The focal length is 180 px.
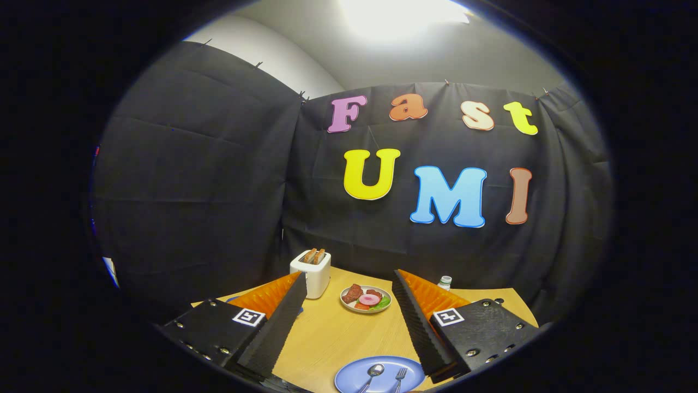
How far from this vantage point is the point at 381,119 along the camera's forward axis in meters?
0.90

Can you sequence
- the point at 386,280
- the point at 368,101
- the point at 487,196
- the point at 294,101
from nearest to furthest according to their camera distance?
the point at 487,196 → the point at 386,280 → the point at 368,101 → the point at 294,101

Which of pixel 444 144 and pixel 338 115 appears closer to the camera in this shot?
pixel 444 144

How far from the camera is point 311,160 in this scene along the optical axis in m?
1.11

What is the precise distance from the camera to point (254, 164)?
931mm

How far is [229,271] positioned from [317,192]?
0.77m

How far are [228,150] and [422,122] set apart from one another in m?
1.05

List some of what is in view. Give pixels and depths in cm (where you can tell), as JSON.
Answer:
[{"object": "blue plate", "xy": [349, 377]}, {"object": "metal spoon", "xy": [372, 375]}, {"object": "metal fork", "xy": [401, 377]}, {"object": "table", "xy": [332, 333], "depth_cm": 38.1}, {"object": "green cap", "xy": [445, 280], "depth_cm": 46.5}, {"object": "white toaster", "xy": [310, 274], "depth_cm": 53.9}]

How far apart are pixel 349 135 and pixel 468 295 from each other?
118.7 cm

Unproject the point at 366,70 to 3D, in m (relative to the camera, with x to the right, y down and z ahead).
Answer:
(0.188, -1.986, 1.697)

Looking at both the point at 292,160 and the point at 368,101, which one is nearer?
the point at 368,101

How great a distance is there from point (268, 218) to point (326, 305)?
76.0 centimetres

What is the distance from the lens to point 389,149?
2.876 ft

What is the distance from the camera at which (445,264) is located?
2.338ft

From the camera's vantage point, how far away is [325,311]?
502 mm

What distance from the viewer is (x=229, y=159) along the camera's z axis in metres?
0.77

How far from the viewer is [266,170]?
1028 millimetres

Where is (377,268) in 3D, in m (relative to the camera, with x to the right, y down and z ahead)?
(0.128, 0.387, 0.862)
